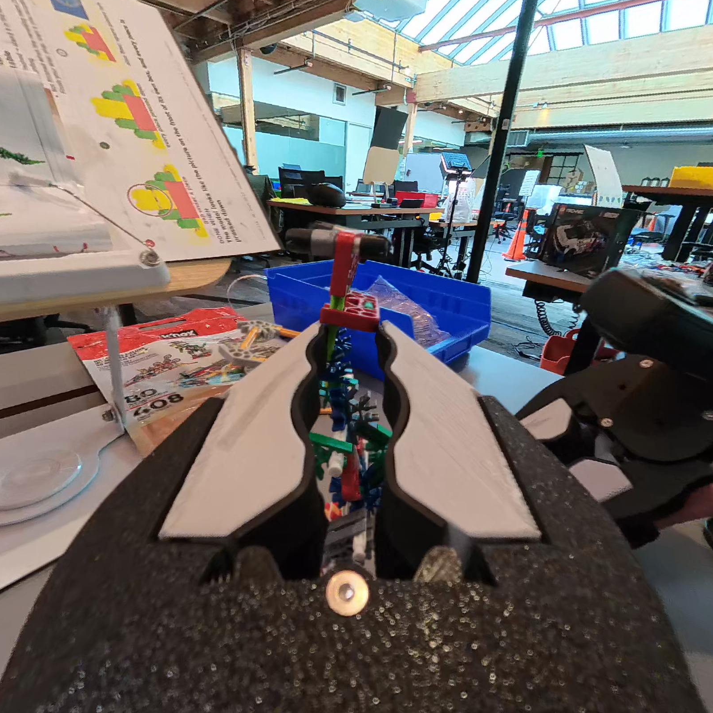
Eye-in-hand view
How far is the instruction sheet at (80,89) from where the picture was taken (cm)?
27.9 centimeters
is the rod-and-connector model at (346,436) closer than 40 centimeters to the camera
Answer yes or no.
Yes
Between the table at (510,376) and the surface at (171,33), which is further from where the shot was taken?
The table at (510,376)
What distance is the surface at (249,382) from the camera at (cm)?
10.0 centimeters
In this picture, how far from the camera is the red connector at (350,313) (cm)?
14.0 centimeters
Which is farther from the spot the photo was taken from, the surface at (711,67) or the surface at (644,476)?
The surface at (711,67)
